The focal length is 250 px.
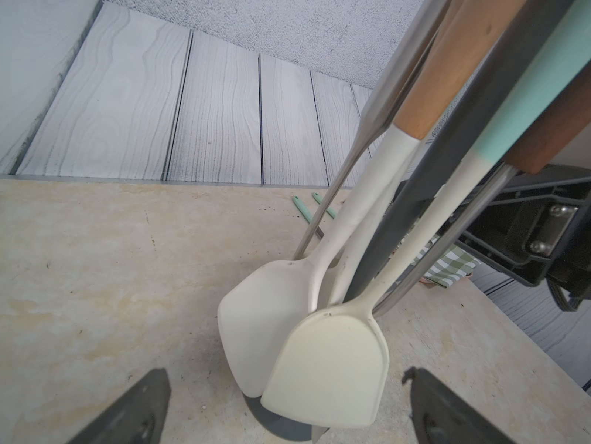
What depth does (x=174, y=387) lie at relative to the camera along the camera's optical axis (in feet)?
0.81

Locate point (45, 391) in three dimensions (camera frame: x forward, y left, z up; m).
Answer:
(0.207, 0.232, -0.146)

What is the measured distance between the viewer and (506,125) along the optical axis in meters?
0.10

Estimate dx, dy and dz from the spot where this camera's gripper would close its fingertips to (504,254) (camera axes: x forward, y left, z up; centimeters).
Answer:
(6.7, -13.2, 3.7)

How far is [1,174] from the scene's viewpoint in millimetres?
350

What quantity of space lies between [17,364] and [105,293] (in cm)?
9.2

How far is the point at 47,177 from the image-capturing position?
383 millimetres

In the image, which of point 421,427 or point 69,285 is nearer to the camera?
point 421,427

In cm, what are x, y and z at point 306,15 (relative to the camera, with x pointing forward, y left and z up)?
(49.4, -1.8, 36.5)

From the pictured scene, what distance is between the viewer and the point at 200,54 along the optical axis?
43.6cm

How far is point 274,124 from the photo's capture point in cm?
57.2

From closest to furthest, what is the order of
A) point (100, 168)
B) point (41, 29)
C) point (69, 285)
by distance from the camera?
point (69, 285)
point (41, 29)
point (100, 168)

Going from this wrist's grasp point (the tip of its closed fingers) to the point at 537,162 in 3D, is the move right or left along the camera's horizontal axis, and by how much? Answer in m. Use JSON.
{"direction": "right", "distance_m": 0.106}

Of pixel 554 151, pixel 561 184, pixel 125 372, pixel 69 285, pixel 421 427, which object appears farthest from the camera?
pixel 69 285

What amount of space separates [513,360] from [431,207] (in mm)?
569

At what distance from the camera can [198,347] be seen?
28.6 cm

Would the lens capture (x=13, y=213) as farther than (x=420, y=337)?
No

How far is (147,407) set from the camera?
7.4 centimetres

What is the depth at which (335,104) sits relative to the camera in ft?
2.07

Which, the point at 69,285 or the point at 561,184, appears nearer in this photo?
the point at 561,184

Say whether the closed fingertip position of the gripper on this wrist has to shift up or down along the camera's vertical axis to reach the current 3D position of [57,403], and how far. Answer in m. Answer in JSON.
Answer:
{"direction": "down", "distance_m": 0.099}

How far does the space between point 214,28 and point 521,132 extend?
1.596 ft

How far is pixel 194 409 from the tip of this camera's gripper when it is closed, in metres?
0.22

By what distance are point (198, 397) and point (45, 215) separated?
0.33 meters

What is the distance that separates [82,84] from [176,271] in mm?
300

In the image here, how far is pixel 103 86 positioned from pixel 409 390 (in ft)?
2.06

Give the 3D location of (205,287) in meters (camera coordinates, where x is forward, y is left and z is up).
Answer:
(0.348, 0.131, -0.090)
